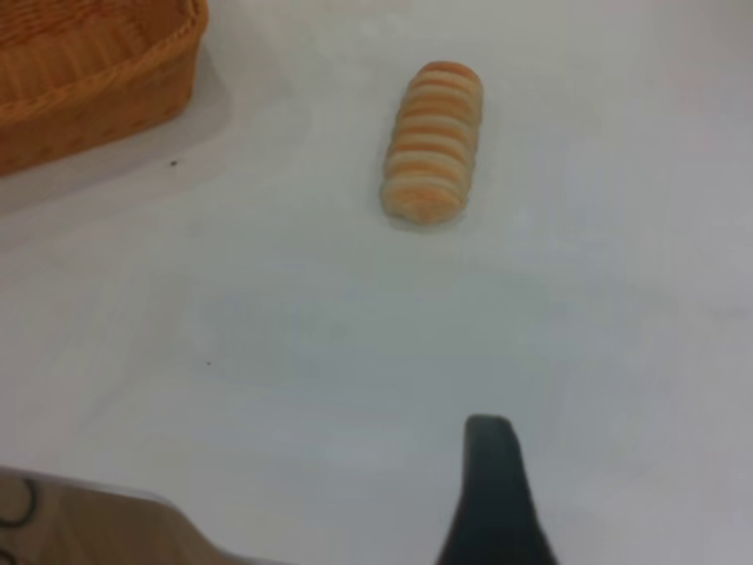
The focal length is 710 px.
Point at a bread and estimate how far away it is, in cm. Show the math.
Pixel: (432, 141)
Opposite edges: (392, 135), (477, 150)
Span in the image = √((477 - 392)² + (150 - 135)²) = 86 px
True span ≈ 6.2 cm
Distance from the camera = focal length · true span / span in the image = 710 · 6.2 / 86 = 51.2 cm
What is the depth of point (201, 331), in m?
0.477
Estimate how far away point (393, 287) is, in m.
0.495
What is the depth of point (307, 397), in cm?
45.4
